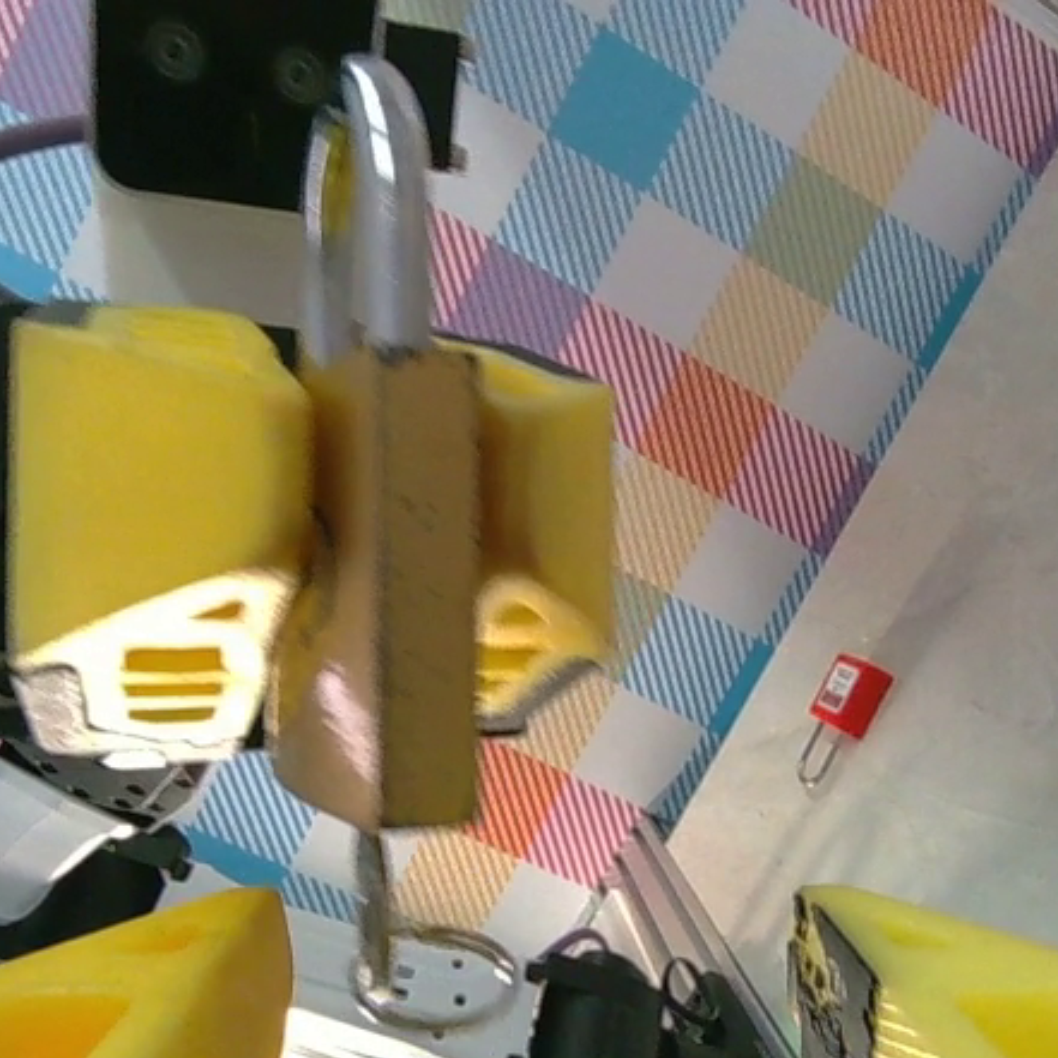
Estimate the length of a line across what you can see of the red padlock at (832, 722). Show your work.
Real span ≈ 3.6 cm
Opposite edges: (810, 710), (863, 738)
Span in pixels = √((863 − 810)² + (738 − 710)²) = 60 px
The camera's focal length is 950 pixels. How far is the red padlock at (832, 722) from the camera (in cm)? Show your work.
Distance = focal length × real span ÷ span in pixels = 950 × 3.6 ÷ 60 = 57.0 cm
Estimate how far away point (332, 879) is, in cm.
77.3
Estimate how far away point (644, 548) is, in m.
0.770
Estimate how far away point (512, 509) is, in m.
0.085
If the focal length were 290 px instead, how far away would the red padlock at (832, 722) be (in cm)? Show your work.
Distance = focal length × real span ÷ span in pixels = 290 × 3.6 ÷ 60 = 17.4 cm
